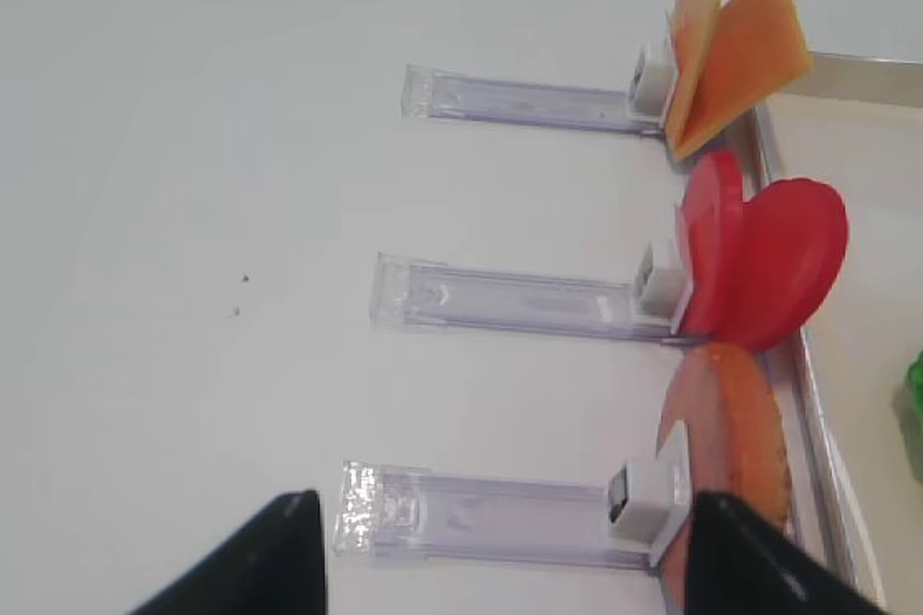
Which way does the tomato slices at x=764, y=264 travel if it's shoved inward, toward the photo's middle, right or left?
left

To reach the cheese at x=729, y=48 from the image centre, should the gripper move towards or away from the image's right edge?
towards

